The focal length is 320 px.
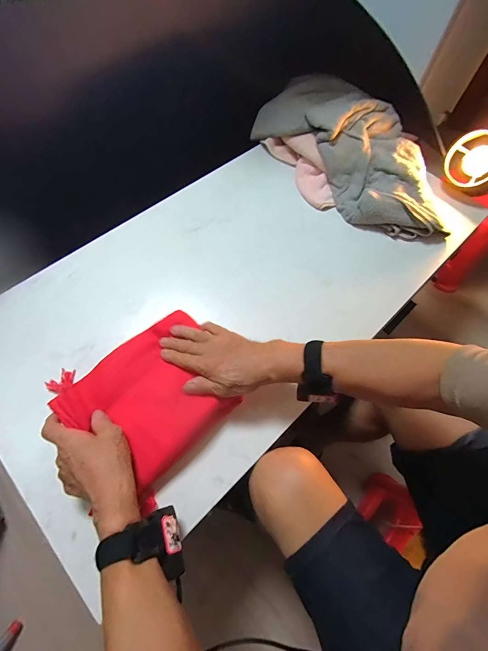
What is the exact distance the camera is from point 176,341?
46.9 centimetres

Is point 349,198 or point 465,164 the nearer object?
point 349,198

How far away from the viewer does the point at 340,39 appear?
2.368ft

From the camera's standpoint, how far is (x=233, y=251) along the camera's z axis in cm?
62.0

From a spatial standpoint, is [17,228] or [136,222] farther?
[17,228]

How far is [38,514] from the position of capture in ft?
1.323

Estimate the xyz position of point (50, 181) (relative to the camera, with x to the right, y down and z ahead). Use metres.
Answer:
(-0.561, -0.416, 0.914)

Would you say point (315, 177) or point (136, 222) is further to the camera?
point (315, 177)

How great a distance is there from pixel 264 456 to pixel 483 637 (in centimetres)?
27.4

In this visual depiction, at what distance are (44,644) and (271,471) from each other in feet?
2.453

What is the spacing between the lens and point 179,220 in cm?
64.5

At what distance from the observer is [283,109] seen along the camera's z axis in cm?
69.4

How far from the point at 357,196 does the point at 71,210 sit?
831 millimetres

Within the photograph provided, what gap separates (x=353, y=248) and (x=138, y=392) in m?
0.483

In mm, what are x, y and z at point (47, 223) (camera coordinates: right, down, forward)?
(-598, -310, 960)

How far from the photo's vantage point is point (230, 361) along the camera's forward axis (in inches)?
16.52

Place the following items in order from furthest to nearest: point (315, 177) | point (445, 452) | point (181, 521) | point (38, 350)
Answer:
point (315, 177)
point (38, 350)
point (445, 452)
point (181, 521)

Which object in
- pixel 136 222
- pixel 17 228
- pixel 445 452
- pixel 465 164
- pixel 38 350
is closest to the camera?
pixel 445 452

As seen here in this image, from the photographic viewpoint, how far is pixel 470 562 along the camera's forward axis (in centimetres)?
29.3

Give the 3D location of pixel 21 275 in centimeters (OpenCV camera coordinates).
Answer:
(-68.2, -15.3, 96.9)

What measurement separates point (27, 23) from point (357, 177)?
32.12 inches

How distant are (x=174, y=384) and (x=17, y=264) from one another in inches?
32.58

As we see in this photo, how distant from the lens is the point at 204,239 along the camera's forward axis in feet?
2.072
